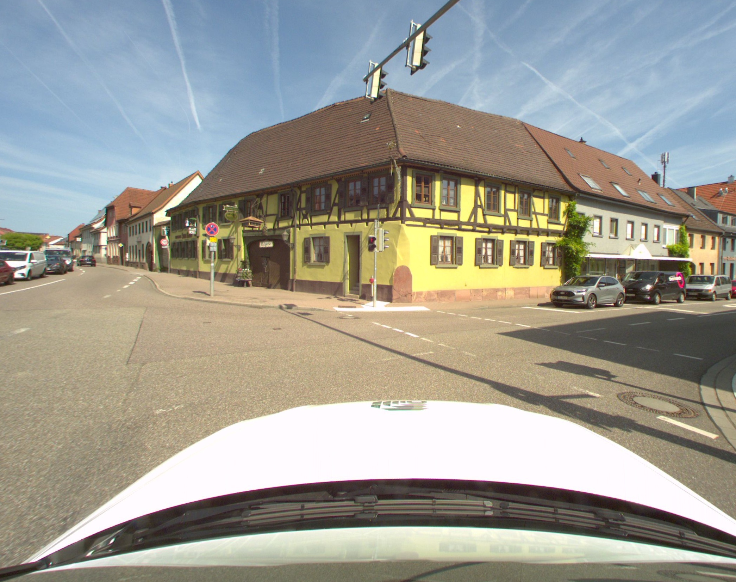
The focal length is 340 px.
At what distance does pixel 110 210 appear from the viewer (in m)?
60.1

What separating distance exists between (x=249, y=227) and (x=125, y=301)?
11959 millimetres

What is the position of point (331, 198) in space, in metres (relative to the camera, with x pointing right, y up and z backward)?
(-1.99, 5.18, -19.37)

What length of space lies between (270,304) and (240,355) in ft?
29.0

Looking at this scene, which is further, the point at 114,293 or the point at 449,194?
the point at 114,293

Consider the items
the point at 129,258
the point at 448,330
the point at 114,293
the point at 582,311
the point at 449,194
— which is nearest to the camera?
the point at 448,330

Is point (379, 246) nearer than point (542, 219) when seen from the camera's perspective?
Yes

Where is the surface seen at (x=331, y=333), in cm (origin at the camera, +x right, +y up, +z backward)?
(-86, -98, -836)

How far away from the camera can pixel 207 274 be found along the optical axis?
26705 mm

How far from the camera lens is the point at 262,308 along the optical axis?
43.8 ft

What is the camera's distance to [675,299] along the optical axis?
17.8 m

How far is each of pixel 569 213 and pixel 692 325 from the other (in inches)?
451

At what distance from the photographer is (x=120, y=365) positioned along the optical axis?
5.48 m

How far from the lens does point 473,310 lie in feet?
46.8

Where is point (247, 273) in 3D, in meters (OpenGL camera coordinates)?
(-8.62, 1.29, -25.47)

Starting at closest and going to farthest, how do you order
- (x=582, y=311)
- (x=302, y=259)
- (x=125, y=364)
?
(x=125, y=364), (x=582, y=311), (x=302, y=259)

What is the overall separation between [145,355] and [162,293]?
13634 mm

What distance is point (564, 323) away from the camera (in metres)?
10.5

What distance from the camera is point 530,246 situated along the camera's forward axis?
738 inches

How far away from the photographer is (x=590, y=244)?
776 inches

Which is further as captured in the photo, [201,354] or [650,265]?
[650,265]

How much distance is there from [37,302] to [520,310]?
1845 cm

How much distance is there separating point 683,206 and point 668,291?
528 inches
